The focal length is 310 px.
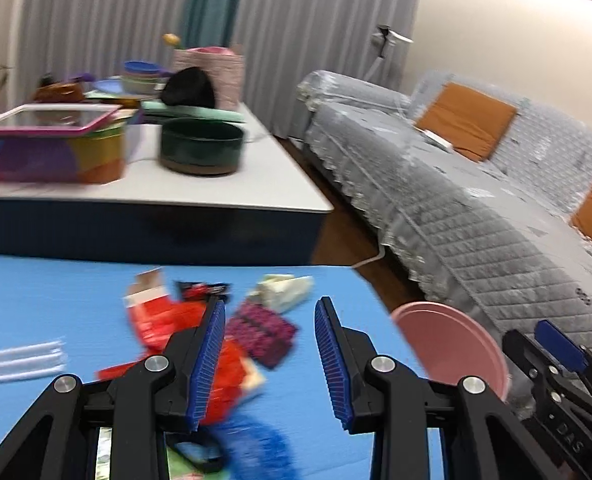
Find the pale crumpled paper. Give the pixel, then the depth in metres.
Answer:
[283,289], 0.377 metres

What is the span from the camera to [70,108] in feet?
1.173

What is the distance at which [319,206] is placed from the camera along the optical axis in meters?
0.444

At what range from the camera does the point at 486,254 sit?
710 mm

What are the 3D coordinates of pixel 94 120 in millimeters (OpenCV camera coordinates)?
(-252, -150, 312)

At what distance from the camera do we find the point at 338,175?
1.439m

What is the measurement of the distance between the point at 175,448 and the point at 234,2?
2.266m

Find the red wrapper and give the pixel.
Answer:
(169,328)

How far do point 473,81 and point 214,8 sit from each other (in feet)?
5.442

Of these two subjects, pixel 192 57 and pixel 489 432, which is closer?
pixel 489 432

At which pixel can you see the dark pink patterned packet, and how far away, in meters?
(263,335), 0.325 meters

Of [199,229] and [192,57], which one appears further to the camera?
[192,57]

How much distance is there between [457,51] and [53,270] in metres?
2.298

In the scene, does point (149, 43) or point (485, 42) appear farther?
point (149, 43)

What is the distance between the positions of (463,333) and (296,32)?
2144 mm

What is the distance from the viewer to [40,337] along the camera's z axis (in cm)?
24.4

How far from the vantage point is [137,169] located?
0.413 meters

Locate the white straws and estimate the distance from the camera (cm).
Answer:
[25,361], 20.7 cm

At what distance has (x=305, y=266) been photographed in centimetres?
48.8

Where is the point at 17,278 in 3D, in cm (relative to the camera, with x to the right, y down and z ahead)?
(-36.5, 5.7, 28.8)

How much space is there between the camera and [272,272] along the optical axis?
453mm
